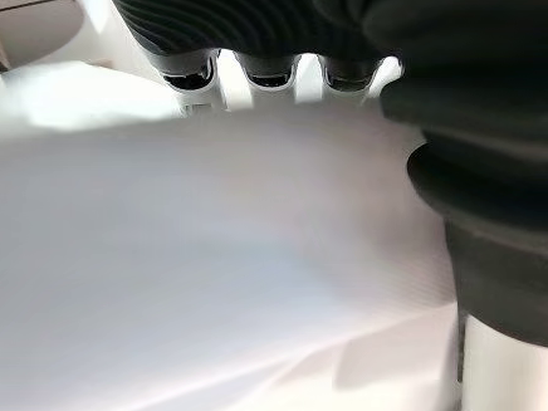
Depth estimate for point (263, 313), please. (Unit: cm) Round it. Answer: 8 centimeters
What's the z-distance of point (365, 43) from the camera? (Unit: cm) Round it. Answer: 7 centimeters
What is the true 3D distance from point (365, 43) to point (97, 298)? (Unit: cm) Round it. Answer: 7 centimeters
